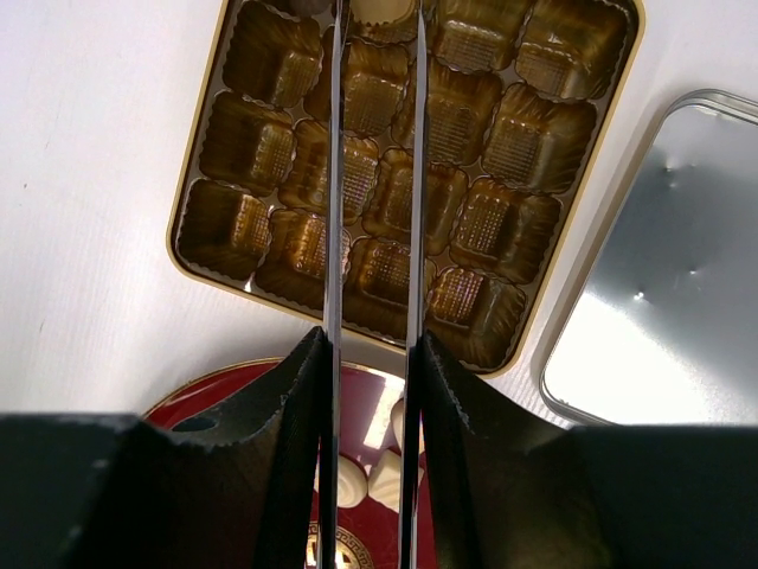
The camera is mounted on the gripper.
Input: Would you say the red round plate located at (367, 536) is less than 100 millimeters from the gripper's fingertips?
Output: No.
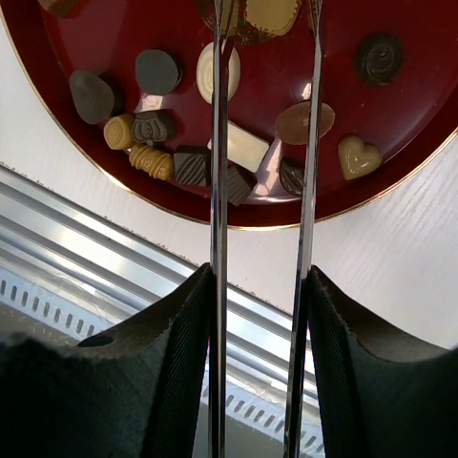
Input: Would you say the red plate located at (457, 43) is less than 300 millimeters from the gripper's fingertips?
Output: Yes.
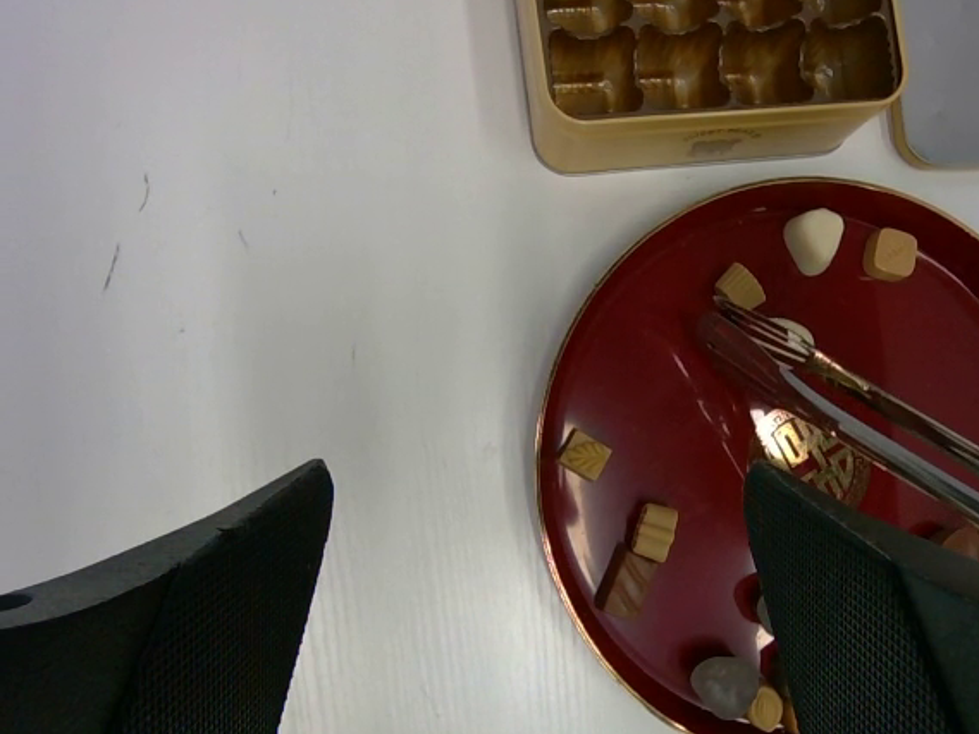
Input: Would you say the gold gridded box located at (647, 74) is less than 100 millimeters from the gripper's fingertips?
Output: No.
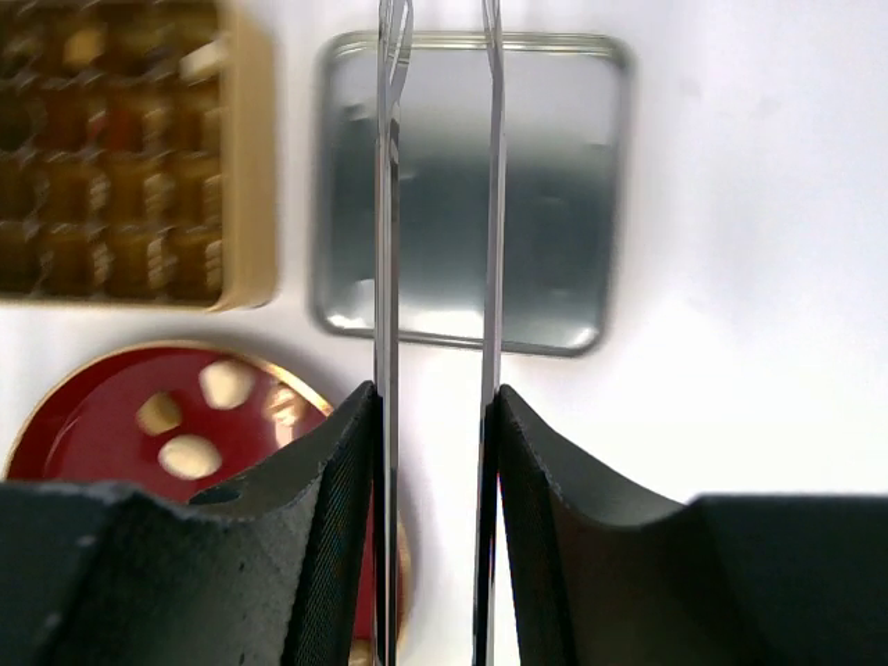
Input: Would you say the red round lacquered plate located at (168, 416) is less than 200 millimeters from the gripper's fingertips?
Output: No.
